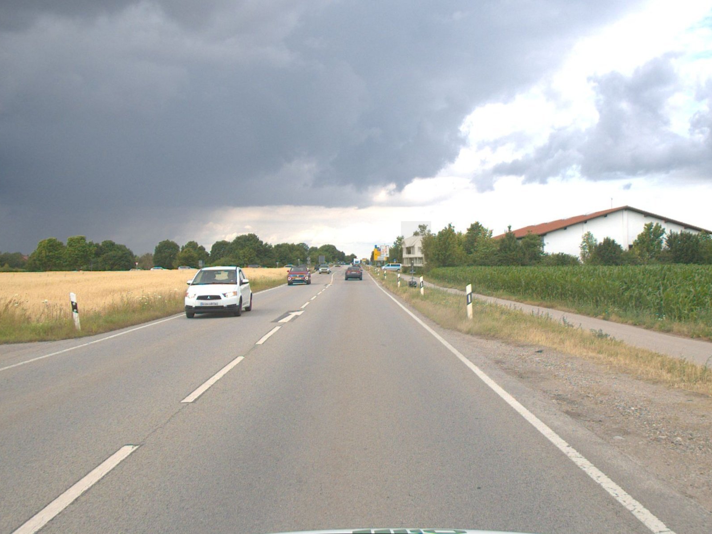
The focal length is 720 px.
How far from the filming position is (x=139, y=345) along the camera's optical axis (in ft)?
48.2

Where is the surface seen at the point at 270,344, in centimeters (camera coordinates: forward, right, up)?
(1382, -163, -141)

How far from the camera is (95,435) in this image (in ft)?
21.5

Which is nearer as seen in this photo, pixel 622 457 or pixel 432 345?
pixel 622 457

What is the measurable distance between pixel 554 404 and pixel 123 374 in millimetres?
6068

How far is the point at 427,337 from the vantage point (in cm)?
1523

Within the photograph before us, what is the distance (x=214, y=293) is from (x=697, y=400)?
1682 cm

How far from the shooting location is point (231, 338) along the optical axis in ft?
50.1

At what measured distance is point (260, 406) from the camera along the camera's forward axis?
25.5 feet

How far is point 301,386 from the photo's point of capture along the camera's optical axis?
29.8 feet

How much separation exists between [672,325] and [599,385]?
419 inches

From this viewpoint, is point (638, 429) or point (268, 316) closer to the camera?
point (638, 429)

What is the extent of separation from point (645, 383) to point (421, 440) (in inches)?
158

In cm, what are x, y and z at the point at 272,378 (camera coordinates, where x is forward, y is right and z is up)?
(968, -112, -142)

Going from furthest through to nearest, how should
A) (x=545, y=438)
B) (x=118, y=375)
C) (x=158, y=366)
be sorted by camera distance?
(x=158, y=366) → (x=118, y=375) → (x=545, y=438)

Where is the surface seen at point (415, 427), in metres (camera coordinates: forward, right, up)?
(6.90, 0.57, -1.47)

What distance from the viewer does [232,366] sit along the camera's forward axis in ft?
35.8

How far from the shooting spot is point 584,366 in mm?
10503

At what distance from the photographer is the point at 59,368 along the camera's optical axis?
11431mm

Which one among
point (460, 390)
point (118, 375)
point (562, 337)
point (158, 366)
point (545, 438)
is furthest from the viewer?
point (562, 337)

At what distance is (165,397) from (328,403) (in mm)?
1950

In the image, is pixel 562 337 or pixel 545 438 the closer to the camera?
pixel 545 438

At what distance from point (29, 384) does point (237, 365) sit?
2.87 meters
